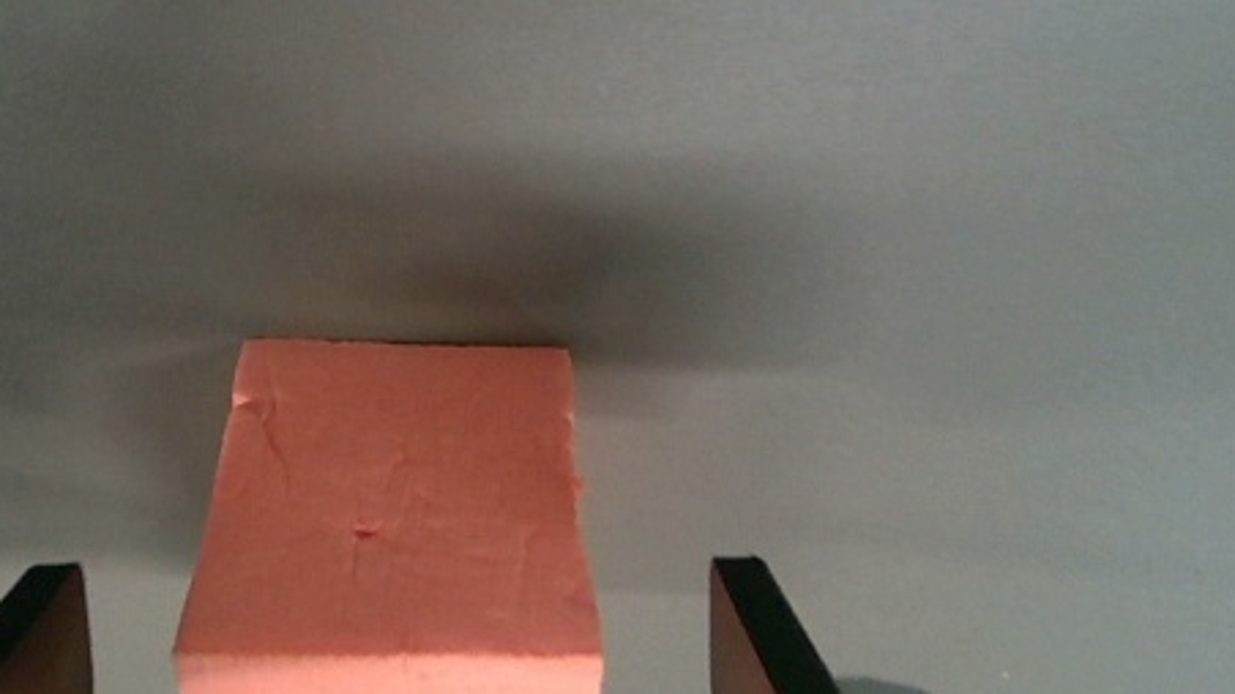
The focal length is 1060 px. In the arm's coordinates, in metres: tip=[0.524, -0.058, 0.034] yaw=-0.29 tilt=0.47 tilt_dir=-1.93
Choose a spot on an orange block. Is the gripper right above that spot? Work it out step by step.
Orange block: pixel (389, 654)
Spot straight below the gripper: (401, 580)
Error right in the picture ≈ 0.000 m
Error up in the picture ≈ 0.013 m (measured parallel to the ground, though from here the point appears below the landing spot)
Picture right, in the arm's axes = (cos(yaw), sin(yaw)) = (cos(-0.29), sin(-0.29)) = (0.958, -0.286)
Picture up, in the arm's axes = (-sin(yaw), cos(yaw)) = (0.286, 0.958)
Move = error right · picture right + error up · picture up = 0.000 · (0.958, -0.286) + 0.013 · (0.286, 0.958) = (0.004, 0.012) m
Target = tip + move = (0.524, -0.058) + (0.004, 0.012) = (0.528, -0.046) m
Distance to move = √(0.004² + 0.012²) = 0.013 m
Lined up (within 0.02 m)? 0.013 < 0.02, so yes
